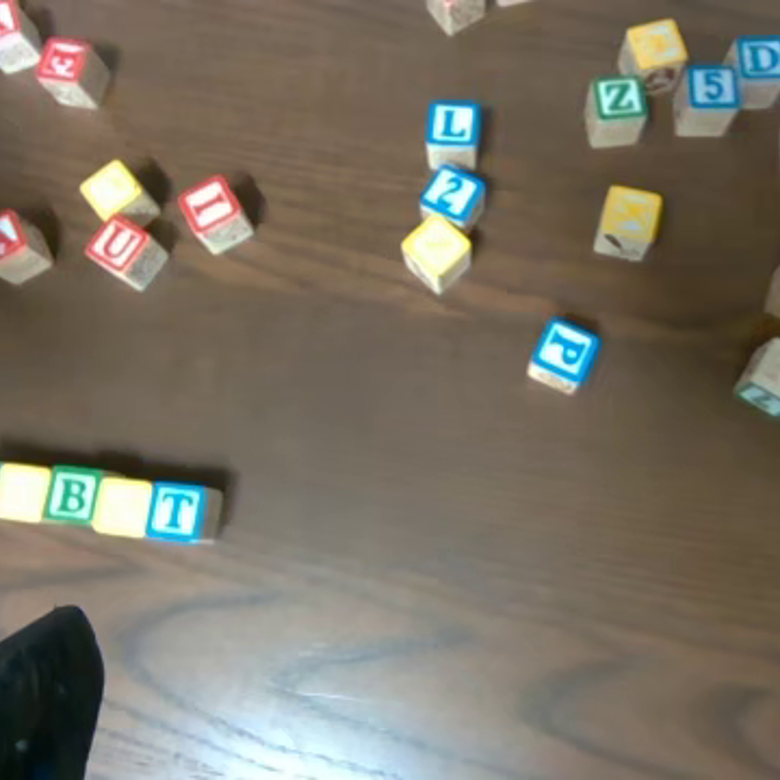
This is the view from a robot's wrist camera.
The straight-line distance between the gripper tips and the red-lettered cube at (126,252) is 0.388m.
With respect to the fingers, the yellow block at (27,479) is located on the left.
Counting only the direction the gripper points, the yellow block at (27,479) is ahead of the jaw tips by 0.260m.
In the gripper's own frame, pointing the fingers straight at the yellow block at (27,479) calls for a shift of 0.228m left and 0.138m down.
